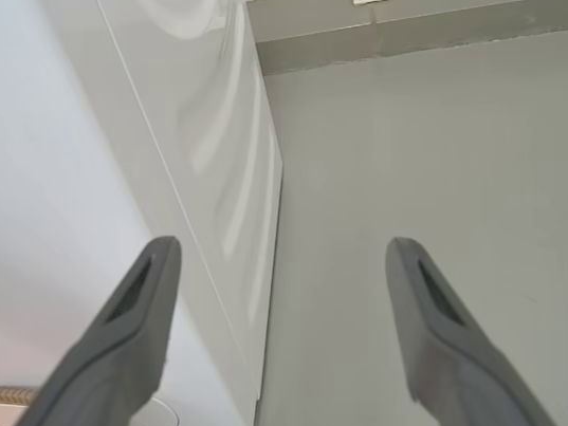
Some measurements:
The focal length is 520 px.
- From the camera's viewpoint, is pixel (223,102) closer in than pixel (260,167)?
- Yes.
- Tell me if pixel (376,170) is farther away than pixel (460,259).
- Yes.
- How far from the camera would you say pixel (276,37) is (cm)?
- Approx. 102.6 cm.
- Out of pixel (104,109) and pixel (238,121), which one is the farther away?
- Pixel (238,121).
